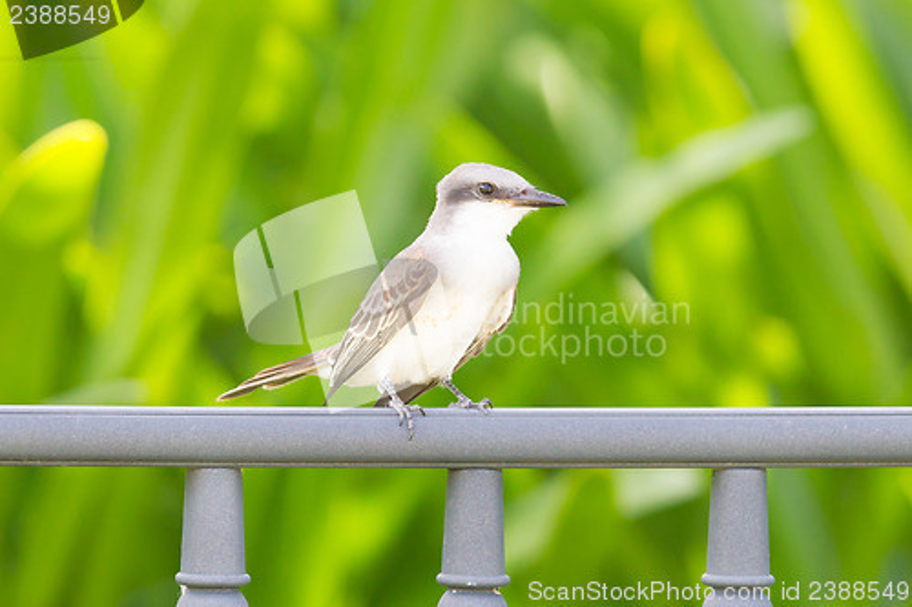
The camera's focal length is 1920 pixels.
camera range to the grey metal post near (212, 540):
82.1 cm
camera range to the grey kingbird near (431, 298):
92.1 cm
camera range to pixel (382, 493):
119.8 cm
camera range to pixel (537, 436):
80.8 cm
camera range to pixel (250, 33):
114.6 cm
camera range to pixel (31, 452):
79.7 cm
